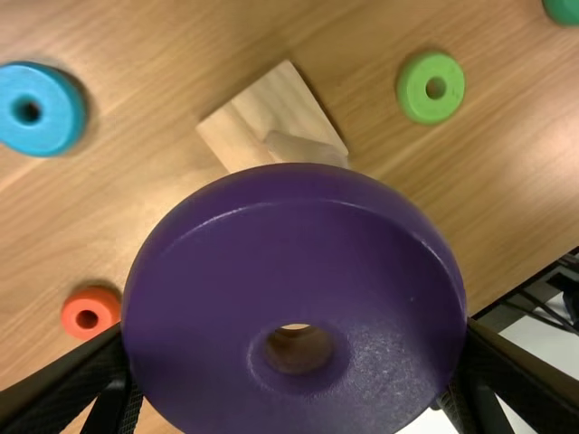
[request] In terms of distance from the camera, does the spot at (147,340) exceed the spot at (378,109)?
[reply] No.
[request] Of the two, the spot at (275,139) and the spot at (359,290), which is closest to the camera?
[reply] The spot at (359,290).
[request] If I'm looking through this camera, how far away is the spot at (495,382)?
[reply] Roughly 0.070 metres.
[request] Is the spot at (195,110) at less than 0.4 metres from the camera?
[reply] Yes.
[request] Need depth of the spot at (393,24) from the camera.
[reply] Roughly 0.273 metres.
